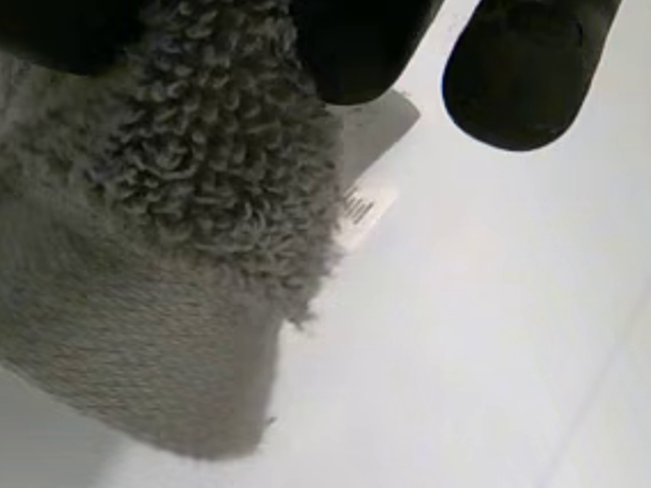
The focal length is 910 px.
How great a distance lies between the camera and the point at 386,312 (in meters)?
0.350

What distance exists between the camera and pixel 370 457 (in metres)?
0.321

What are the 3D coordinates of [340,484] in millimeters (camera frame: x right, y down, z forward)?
(4, 78, 308)

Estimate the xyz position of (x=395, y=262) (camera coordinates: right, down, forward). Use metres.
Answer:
(0.026, 0.006, 0.363)

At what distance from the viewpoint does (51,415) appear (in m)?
0.249

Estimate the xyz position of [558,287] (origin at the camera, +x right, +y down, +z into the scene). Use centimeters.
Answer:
(10.6, 1.9, 43.5)

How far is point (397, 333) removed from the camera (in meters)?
0.349

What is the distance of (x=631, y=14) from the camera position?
0.640 meters

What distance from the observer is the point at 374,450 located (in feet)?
1.058

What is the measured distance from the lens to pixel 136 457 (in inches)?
10.29

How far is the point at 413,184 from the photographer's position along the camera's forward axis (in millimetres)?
390

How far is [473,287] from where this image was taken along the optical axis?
390 mm
